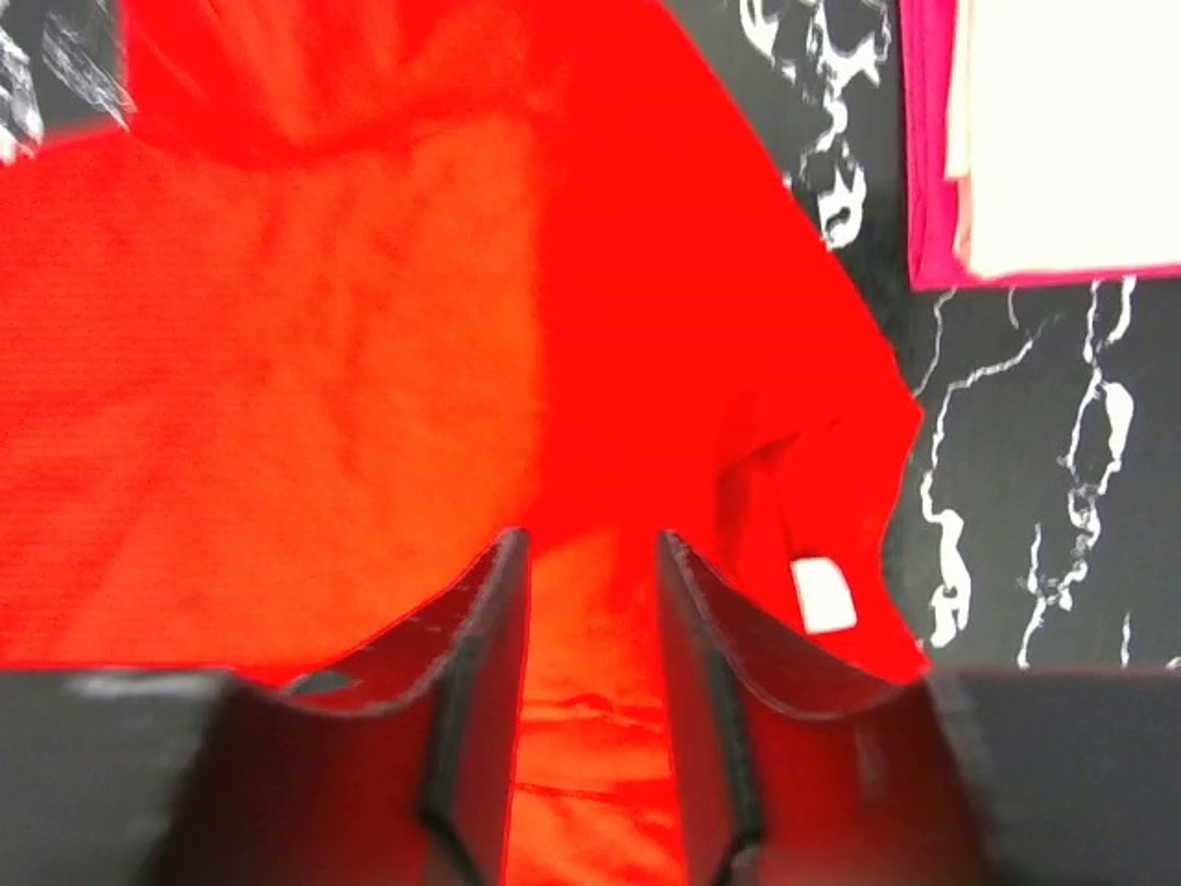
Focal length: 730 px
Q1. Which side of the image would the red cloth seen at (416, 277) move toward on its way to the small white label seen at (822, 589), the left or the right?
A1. right

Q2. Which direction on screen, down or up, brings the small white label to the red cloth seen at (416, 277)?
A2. up

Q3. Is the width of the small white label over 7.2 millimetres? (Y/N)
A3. Y

